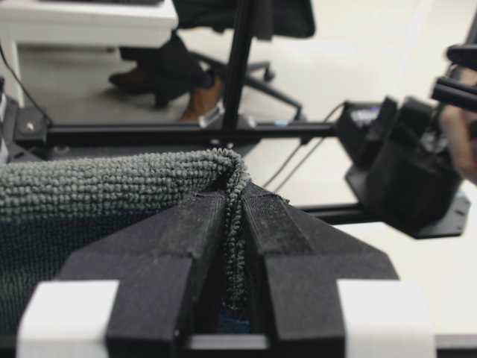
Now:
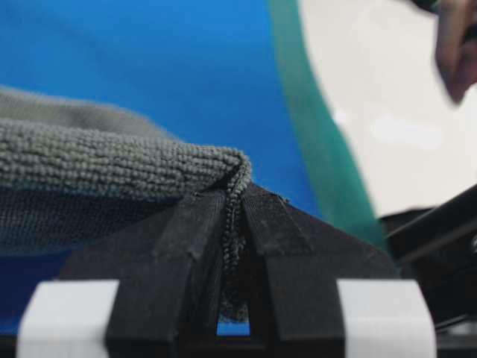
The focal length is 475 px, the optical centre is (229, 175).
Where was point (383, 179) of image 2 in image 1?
out of view
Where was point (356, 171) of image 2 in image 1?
out of view
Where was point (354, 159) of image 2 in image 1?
out of view
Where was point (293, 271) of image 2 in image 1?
on the gripper
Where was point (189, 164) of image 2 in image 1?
moved
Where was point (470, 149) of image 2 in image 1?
out of view
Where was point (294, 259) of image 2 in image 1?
on the gripper
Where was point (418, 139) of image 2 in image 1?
out of view
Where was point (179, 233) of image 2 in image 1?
on the gripper
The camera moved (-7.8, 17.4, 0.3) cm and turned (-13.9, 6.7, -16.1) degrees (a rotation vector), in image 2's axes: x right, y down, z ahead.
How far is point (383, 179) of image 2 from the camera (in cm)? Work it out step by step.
Match in image 1: out of view, so can't triangulate
Depth by eye ~ 40.6 cm
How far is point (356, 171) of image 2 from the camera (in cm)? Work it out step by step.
Match in image 1: out of view, so can't triangulate
Depth by eye ~ 38.9 cm
